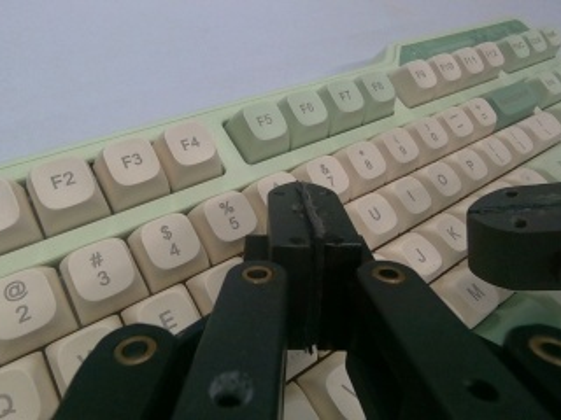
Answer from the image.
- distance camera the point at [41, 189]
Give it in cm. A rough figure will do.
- Around 10 cm.
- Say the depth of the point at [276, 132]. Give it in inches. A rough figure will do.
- It's about 5 in away.
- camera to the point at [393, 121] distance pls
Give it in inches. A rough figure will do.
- Close to 6 in.
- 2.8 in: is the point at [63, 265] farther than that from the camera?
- yes
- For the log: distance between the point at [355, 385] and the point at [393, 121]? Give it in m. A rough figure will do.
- About 0.12 m apart.
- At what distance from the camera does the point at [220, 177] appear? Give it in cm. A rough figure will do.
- Estimated at 12 cm.
